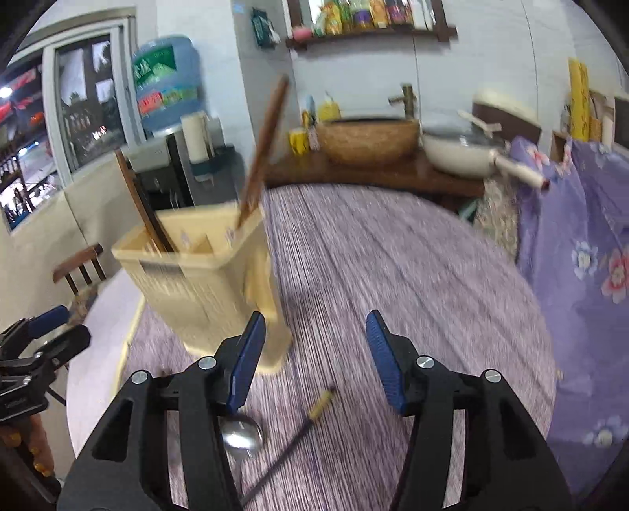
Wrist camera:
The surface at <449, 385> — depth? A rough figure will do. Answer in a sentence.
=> The distance between the lens and the surface at <449, 385> is 0.06 meters.
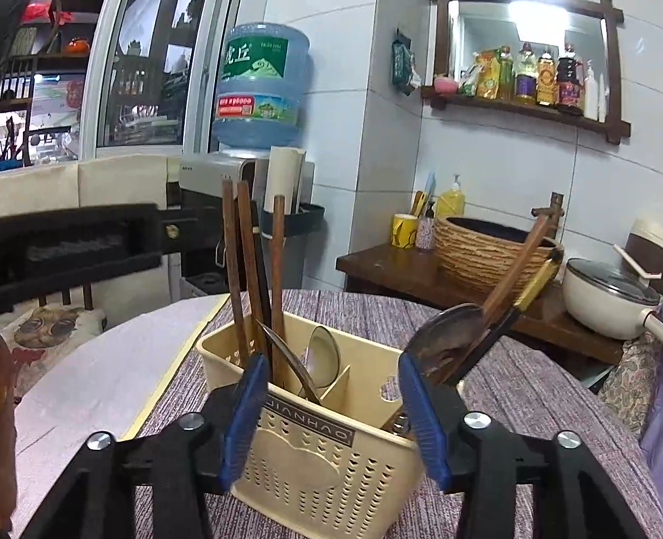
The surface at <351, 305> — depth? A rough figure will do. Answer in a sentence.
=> The distance between the lens and the surface at <351, 305> is 0.60 meters.
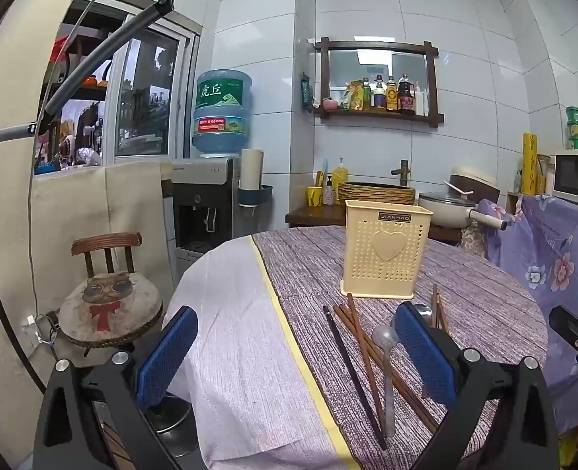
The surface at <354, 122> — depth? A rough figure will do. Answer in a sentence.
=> The distance between the lens and the surface at <354, 122> is 1.30 meters.
